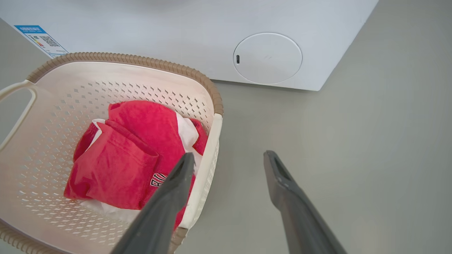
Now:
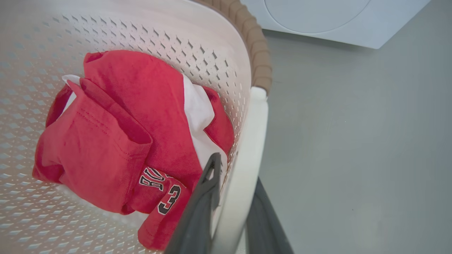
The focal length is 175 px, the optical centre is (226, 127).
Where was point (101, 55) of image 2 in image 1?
[119, 104]
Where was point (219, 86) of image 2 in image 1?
[201, 118]
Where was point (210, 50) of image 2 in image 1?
[193, 98]
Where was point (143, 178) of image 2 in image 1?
[153, 181]
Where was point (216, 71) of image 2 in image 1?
[198, 109]
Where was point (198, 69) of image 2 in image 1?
[186, 109]
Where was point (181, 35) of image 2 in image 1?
[174, 90]
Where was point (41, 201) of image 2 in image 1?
[71, 213]
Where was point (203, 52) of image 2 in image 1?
[189, 99]
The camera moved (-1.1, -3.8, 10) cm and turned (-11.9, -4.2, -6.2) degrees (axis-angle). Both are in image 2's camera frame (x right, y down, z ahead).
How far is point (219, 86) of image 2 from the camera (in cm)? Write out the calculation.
Same point in image 1: (201, 118)
Lens distortion: small
Without the rotation = (201, 118) rotated by (11.9, 4.2, 6.2) degrees = (217, 79)
Shift in y = 79 − 86 = -7 px, too small to triangulate
Depth by eye ≈ 18.7 cm
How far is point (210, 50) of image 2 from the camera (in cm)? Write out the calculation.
Same point in image 1: (193, 98)
Lens distortion: small
Without the rotation = (193, 98) rotated by (11.9, 4.2, 6.2) degrees = (210, 56)
Shift in y = 56 − 50 = 6 px, too small to triangulate
Depth by eye ≈ 14.9 cm
